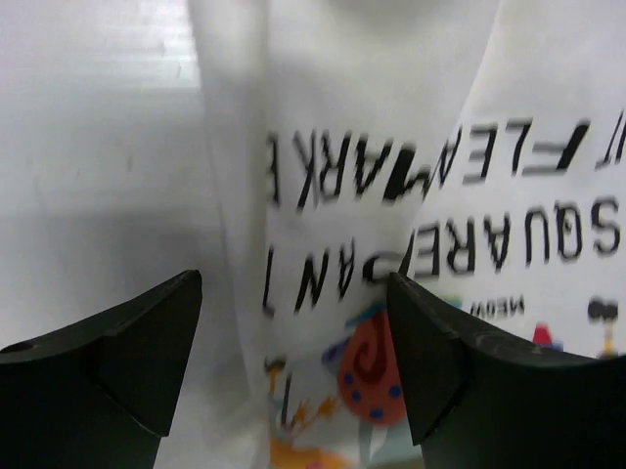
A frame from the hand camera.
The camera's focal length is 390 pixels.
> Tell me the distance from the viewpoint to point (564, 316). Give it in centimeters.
I'd estimate 15.6cm.
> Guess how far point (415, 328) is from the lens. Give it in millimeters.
Estimated at 107mm.
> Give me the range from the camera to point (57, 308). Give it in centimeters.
Around 14.3cm.
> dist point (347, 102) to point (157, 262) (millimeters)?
Around 90mm.
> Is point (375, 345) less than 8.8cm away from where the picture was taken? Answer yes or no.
No.
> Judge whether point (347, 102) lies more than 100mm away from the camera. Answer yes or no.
Yes.
